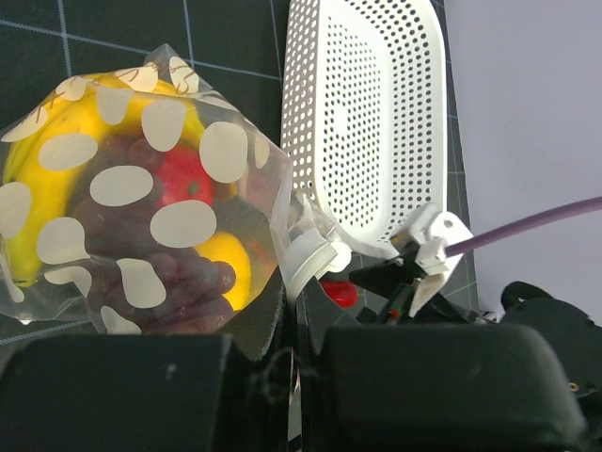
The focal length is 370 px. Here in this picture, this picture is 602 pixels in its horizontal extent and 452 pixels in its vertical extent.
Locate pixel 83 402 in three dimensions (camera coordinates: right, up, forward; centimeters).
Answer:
(-1.8, -1.5, 3.1)

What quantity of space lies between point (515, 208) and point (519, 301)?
22.17 inches

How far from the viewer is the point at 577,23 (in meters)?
0.612

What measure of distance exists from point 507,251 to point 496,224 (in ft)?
0.191

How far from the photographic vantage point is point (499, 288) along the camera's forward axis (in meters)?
0.752

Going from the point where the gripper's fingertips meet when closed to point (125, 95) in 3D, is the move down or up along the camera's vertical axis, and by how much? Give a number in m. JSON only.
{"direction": "up", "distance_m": 0.098}

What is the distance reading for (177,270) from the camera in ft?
0.668

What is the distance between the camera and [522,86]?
678 mm

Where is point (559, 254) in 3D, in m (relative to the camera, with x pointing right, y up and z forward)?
(0.470, -0.049, 0.668)

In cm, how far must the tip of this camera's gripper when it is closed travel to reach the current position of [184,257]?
8.4

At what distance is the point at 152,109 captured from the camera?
216 millimetres

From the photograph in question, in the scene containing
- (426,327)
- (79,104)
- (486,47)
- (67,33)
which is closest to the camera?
(426,327)

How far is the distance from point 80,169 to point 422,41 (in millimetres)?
477

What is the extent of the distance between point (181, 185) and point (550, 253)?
709 mm

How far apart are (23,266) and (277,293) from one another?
179 millimetres

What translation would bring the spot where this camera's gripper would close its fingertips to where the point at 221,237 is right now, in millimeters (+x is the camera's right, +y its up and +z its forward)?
(-42, 13, 58)

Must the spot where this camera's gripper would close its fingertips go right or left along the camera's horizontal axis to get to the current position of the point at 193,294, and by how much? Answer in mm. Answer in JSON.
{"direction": "left", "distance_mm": 56}

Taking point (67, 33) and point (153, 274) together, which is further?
point (67, 33)

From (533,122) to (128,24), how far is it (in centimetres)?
67.8

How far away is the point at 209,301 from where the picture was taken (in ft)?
0.670

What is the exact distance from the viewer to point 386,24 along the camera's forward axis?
512 mm

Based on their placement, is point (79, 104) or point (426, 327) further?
point (79, 104)

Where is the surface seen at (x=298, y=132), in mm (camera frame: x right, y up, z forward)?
(-3, 93, 361)

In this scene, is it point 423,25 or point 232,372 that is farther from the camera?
point 423,25

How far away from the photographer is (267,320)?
9.0cm

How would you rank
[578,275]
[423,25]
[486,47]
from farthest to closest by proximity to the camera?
[486,47] > [578,275] > [423,25]

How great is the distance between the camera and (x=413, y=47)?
0.519 metres
